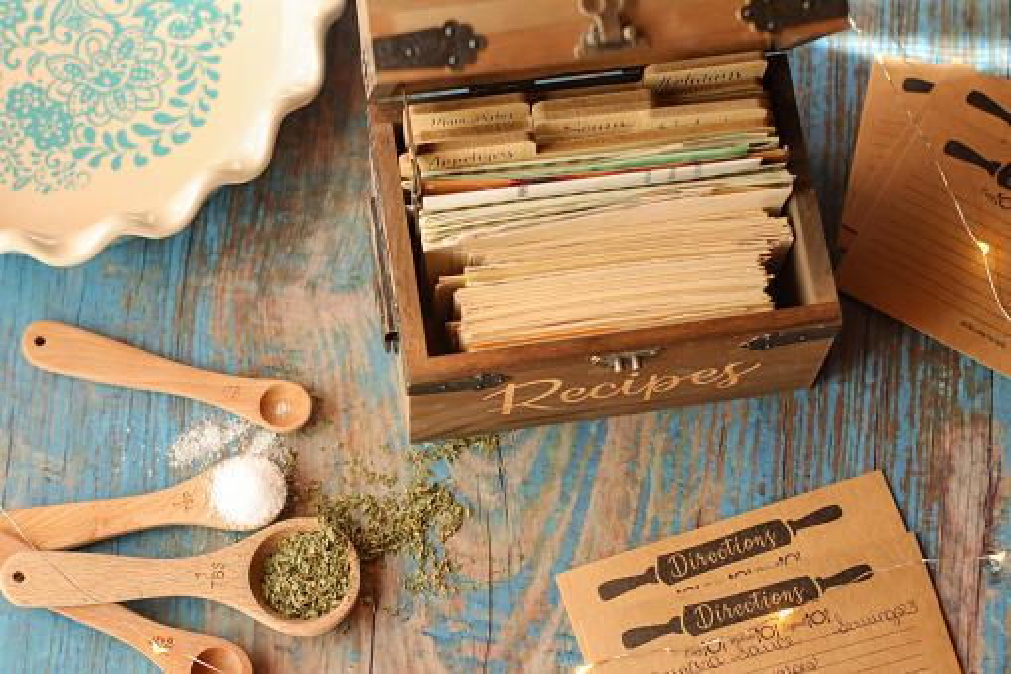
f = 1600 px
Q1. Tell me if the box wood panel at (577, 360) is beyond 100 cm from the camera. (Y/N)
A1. N

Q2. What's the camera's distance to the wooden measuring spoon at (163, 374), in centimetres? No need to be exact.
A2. I'd say 70 cm.

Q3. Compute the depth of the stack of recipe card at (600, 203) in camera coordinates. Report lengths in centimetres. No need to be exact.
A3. Close to 63 cm.

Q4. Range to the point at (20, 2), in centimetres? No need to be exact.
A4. 74 cm.

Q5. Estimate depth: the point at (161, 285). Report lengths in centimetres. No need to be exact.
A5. The depth is 72 cm.

